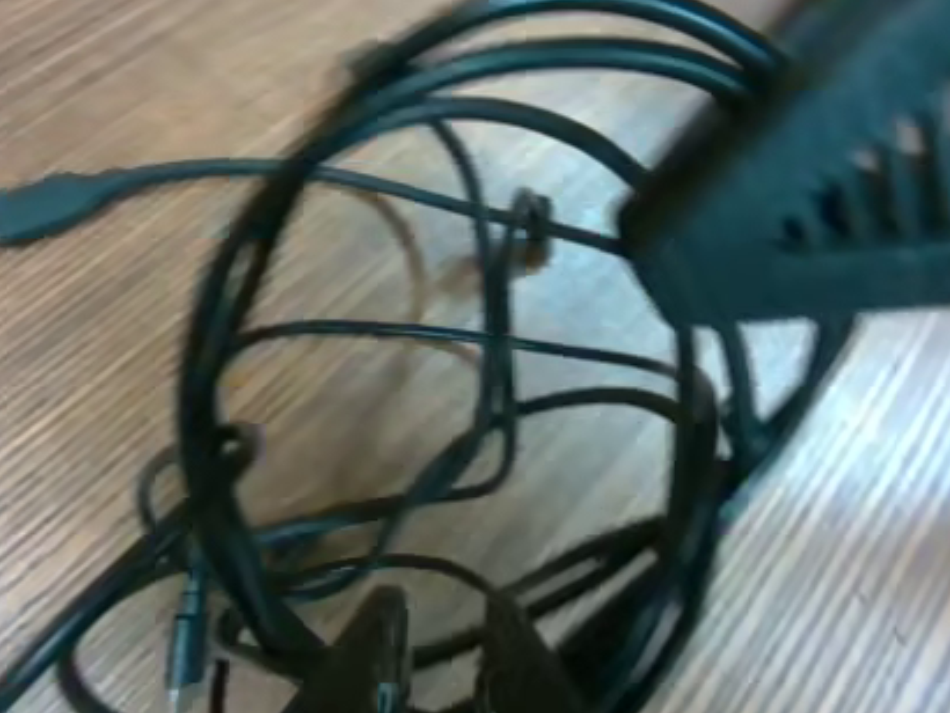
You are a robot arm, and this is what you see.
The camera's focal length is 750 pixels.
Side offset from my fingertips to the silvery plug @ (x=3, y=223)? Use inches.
Maybe 4.2in to the left.

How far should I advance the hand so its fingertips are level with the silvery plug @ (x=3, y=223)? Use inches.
4.0in along the approach axis.

